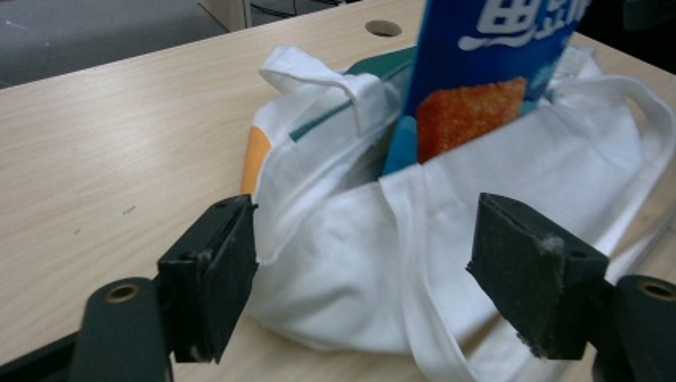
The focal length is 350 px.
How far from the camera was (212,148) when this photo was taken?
293 millimetres

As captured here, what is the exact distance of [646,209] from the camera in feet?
0.95

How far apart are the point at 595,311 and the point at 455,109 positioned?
0.14 m

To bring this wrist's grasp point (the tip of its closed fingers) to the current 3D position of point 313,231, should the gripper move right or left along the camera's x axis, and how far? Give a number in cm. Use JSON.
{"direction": "left", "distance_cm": 2.2}

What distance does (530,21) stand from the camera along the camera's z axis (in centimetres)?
16.5

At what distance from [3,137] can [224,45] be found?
223 mm

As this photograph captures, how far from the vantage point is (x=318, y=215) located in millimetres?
183

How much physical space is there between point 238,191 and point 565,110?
23.4 centimetres

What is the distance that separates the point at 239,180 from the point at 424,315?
17.3cm

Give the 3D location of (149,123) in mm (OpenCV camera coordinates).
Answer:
(-168, -60, 306)

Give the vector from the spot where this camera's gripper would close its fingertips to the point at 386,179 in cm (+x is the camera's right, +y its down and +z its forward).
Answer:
(1.6, -1.4, 7.2)

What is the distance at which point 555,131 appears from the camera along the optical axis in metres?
0.20

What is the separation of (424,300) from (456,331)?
2.6 centimetres

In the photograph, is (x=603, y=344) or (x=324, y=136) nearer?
(x=603, y=344)

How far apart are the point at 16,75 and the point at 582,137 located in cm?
174.5

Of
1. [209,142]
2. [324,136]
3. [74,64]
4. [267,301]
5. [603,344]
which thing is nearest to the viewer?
[603,344]

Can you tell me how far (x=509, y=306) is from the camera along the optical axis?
0.08 meters

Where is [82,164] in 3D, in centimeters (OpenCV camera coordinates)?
(-20.1, -2.1, 26.9)

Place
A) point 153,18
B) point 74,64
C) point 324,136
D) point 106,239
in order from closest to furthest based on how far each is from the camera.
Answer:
point 324,136, point 106,239, point 74,64, point 153,18

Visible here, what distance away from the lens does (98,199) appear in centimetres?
24.9

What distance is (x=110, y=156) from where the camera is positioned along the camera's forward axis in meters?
0.28

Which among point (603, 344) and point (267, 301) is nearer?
point (603, 344)

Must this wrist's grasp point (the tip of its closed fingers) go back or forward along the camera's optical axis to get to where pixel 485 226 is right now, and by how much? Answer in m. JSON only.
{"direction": "back", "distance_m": 0.022}

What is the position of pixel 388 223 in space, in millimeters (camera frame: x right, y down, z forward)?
(27, 17, 187)

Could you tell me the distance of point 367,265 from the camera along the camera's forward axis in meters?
0.18

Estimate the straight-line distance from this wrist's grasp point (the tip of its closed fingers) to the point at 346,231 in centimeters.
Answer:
7.6
